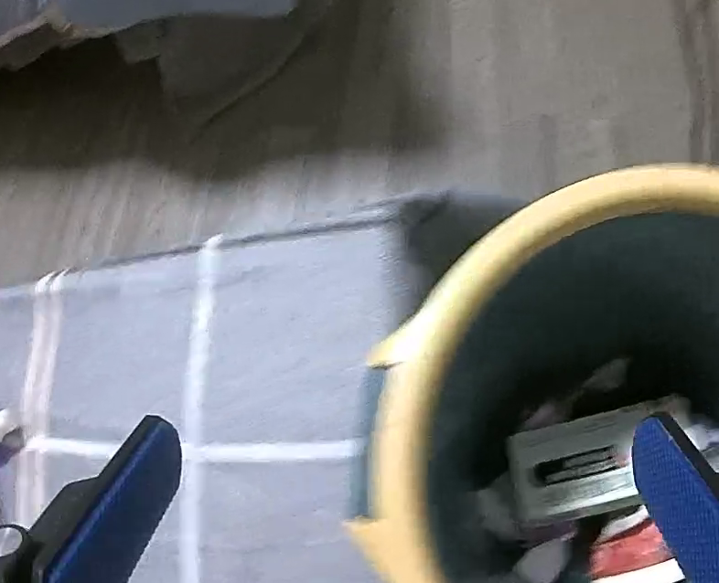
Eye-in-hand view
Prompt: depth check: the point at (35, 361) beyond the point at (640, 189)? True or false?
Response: true

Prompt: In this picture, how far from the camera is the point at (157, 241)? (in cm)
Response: 61.8

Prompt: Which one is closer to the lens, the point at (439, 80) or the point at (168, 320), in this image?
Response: point at (168, 320)

